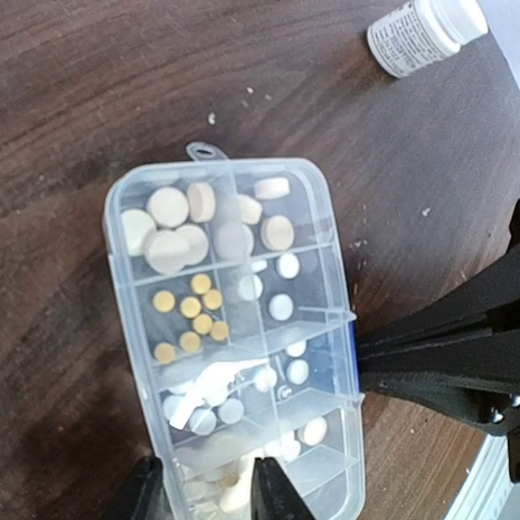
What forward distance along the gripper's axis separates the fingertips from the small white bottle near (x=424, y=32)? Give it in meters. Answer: About 0.105m.
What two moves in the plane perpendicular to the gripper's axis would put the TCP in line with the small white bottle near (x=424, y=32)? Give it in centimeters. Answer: 10.1cm right / 13.9cm up.
